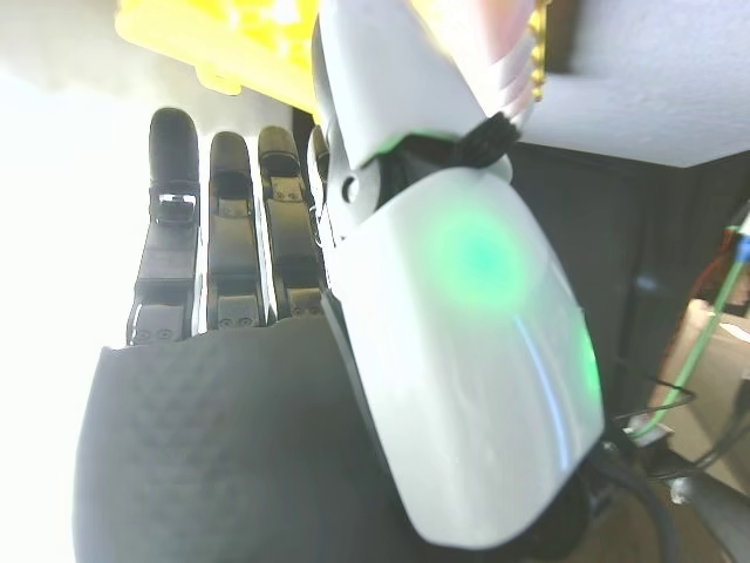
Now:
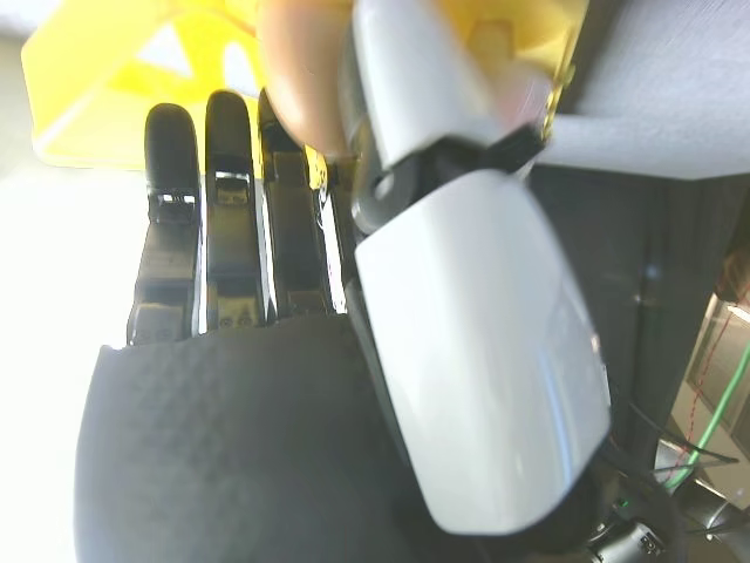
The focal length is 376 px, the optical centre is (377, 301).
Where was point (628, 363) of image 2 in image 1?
[615, 350]
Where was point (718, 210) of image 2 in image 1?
[709, 207]
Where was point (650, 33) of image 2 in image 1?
out of view
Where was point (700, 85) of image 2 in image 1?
[670, 32]
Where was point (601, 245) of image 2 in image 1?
[595, 234]
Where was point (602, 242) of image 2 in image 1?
[596, 231]
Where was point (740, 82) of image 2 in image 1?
[703, 28]
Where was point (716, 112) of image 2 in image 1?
[689, 67]
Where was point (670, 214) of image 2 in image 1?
[663, 208]
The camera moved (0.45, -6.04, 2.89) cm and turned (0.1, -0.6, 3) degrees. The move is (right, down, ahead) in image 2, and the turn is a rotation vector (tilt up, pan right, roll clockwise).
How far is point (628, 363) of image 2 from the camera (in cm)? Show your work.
Match in image 1: (615, 350)
Lens distortion: too large to triangulate
Depth by eye ≈ 94.3 cm
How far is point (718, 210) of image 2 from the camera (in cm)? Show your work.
Match in image 1: (709, 207)
Lens distortion: too large to triangulate
Depth by eye ≈ 88.2 cm
